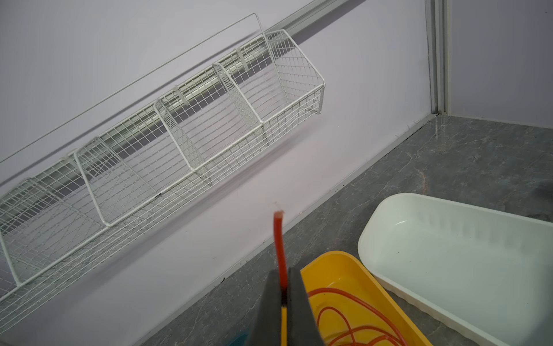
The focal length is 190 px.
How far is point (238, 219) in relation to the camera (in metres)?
0.504

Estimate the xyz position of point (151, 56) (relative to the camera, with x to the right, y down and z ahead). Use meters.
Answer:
(-0.216, -0.178, 0.327)

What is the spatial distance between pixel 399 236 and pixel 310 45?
411 millimetres

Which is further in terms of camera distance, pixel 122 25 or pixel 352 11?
pixel 352 11

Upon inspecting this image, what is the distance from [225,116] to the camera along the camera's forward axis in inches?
16.18

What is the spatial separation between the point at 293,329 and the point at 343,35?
52.9 centimetres

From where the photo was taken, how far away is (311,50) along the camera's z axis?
43.2 centimetres

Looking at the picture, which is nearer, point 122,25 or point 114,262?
point 122,25

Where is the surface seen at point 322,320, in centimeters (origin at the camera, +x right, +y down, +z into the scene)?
(7.1, 23.7, 32.9)

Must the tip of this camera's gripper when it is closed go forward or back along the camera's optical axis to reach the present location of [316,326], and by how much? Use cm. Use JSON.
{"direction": "back", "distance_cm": 3.2}

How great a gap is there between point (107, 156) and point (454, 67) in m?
0.831

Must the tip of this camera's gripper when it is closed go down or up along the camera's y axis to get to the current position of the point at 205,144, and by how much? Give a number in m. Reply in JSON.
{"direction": "up", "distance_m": 0.103}

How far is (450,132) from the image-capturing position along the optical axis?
1.678ft

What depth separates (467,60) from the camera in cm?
49.7

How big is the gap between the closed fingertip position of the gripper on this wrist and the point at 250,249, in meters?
0.481

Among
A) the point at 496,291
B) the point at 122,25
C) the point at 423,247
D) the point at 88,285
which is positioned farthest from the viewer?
the point at 88,285

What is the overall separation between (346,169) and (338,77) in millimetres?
240

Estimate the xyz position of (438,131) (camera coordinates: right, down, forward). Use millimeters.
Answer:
(432, -97, 531)

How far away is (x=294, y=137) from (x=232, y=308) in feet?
1.290

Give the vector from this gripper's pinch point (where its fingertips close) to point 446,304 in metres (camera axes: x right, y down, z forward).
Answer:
(0.235, 0.127, 0.180)

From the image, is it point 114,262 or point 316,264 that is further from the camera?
point 114,262

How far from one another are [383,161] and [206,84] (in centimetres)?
47.8

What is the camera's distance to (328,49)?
1.459 ft

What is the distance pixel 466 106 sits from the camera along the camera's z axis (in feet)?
1.802

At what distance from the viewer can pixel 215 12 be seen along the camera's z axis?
339mm

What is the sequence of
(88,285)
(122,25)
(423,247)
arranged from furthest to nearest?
1. (88,285)
2. (423,247)
3. (122,25)

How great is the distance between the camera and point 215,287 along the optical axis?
491mm
